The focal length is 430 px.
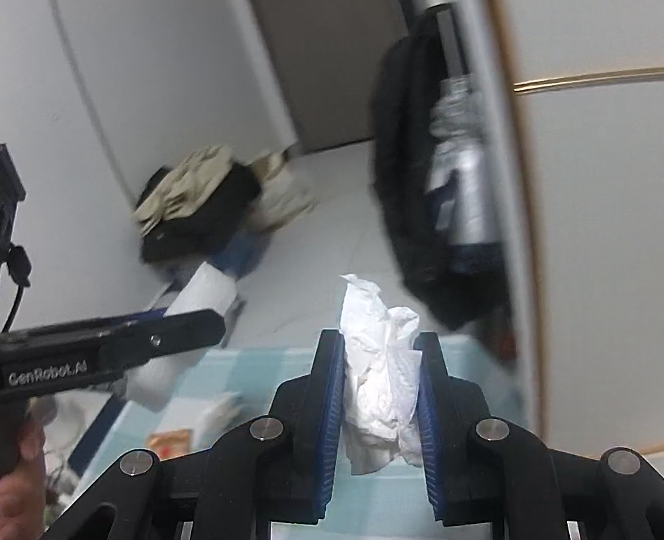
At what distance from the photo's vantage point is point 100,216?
1.308m

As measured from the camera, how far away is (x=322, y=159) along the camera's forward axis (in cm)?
244.3

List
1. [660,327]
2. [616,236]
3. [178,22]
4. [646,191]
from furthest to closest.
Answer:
[178,22], [660,327], [616,236], [646,191]

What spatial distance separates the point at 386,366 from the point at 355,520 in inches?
10.42

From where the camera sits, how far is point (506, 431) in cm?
7.7

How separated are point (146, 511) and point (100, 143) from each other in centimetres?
155.3

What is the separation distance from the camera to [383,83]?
0.481 meters

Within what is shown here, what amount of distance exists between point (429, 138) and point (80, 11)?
1.473 m

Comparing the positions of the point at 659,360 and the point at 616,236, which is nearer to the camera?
the point at 616,236

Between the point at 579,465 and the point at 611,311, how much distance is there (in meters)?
0.357

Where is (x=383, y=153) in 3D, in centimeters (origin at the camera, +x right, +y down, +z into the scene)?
(6.2, -14.0, 50.9)

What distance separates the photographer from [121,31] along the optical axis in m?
1.377

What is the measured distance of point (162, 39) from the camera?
1.618m

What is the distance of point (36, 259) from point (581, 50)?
1.347 metres

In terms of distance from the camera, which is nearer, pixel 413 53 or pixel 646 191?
pixel 646 191

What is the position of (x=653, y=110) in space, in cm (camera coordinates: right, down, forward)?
(23.4, -11.3, 23.8)

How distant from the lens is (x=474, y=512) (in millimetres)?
69

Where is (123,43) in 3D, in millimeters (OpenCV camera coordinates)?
(-851, -854, 1394)

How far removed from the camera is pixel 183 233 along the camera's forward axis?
133.7 centimetres

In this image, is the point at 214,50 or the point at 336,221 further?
the point at 214,50

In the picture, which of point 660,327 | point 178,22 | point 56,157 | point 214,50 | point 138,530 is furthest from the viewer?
point 214,50

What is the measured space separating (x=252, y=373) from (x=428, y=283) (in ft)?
0.816

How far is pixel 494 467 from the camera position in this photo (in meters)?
0.073
